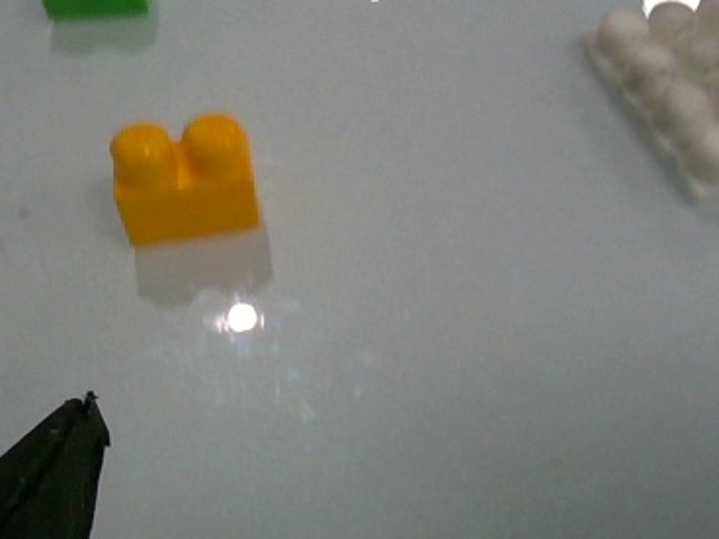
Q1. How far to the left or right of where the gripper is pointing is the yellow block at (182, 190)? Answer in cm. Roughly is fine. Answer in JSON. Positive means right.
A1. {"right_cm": -7}

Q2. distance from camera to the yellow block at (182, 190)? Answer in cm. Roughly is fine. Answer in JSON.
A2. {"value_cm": 35}

